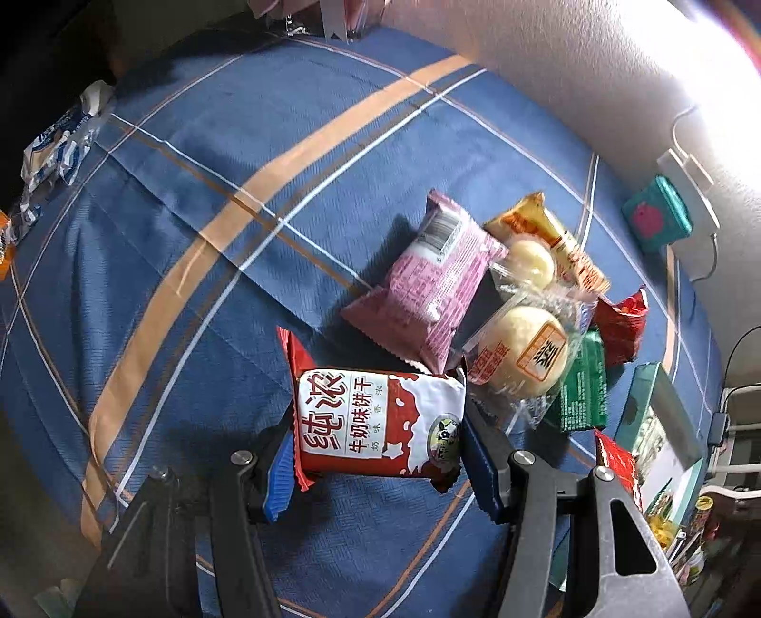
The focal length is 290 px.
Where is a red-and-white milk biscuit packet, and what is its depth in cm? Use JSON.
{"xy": [375, 422], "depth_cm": 10.2}
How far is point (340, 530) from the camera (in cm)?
15.8
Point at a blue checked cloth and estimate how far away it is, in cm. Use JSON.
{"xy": [214, 157], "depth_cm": 18.3}
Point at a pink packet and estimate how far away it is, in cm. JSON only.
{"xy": [428, 284], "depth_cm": 15.5}
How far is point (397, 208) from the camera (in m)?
0.201
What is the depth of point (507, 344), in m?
0.151
